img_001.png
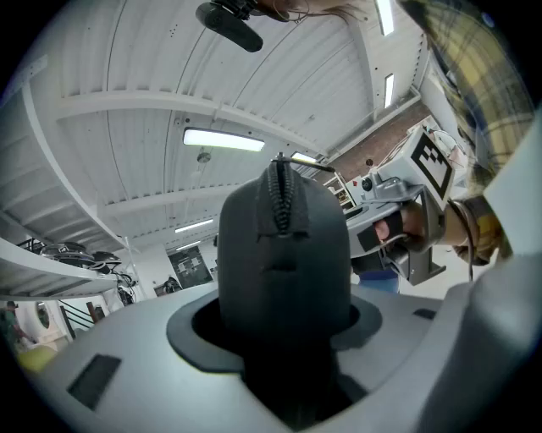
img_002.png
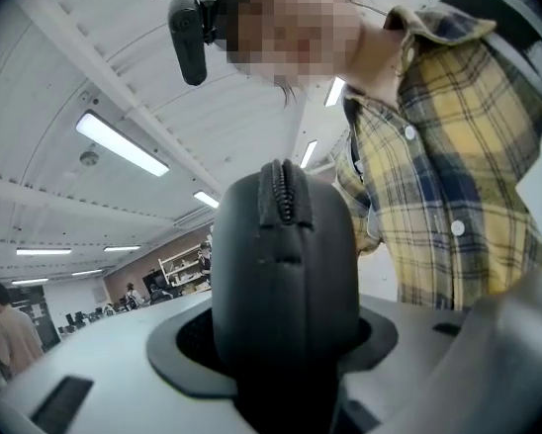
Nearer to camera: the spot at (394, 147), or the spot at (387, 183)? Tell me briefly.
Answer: The spot at (394, 147), by the look of it.
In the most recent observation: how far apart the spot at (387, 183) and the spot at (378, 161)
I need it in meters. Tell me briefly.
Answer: Roughly 0.04 metres in a straight line.
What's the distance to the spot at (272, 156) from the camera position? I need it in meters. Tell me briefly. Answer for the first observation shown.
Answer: About 2.99 metres.
